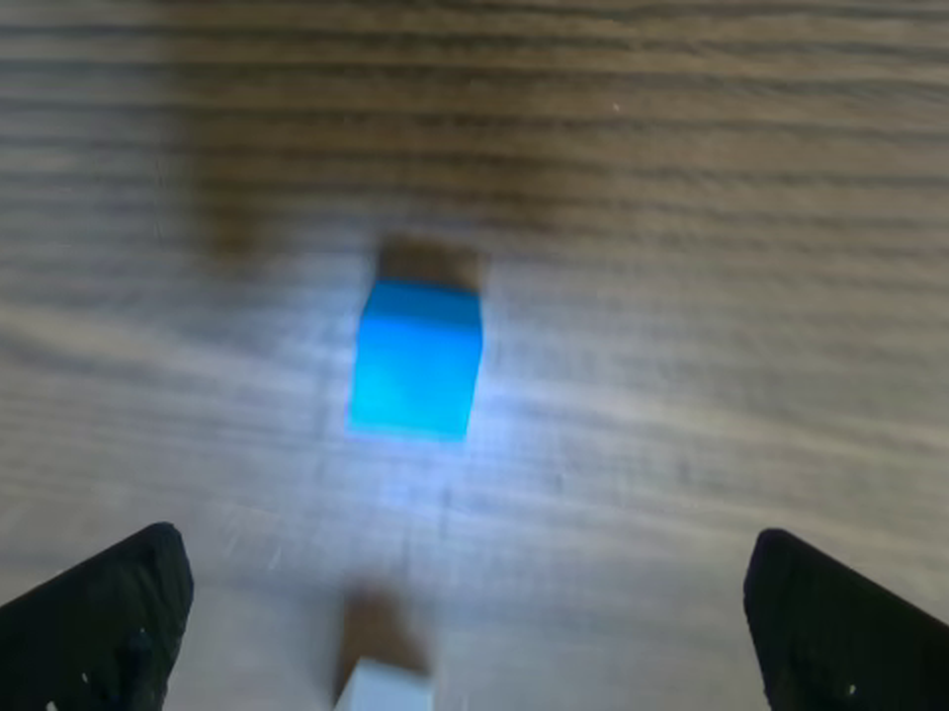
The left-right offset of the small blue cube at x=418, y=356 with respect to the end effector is 0.012 meters left.
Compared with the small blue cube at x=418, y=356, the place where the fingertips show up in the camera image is lower.
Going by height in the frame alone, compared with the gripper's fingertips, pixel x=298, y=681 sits lower.
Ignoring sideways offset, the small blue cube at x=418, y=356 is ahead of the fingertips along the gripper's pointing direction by 0.051 meters.
